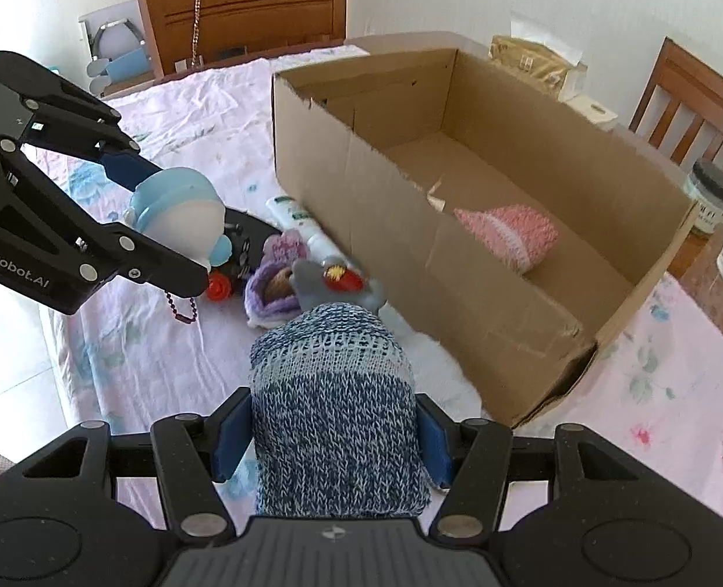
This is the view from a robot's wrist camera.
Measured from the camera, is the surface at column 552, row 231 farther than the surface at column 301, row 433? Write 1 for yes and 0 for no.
1
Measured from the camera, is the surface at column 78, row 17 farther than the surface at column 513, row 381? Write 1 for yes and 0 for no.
1
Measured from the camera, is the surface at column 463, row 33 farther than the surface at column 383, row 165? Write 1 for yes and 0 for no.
1
